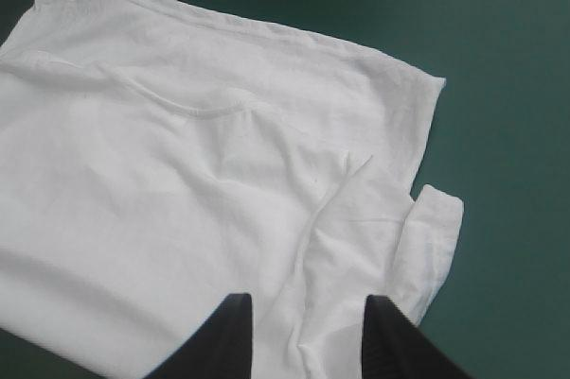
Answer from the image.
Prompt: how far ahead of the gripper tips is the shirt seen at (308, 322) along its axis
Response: 178 mm

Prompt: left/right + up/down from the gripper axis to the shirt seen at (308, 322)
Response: right by 3 mm; down by 123 mm

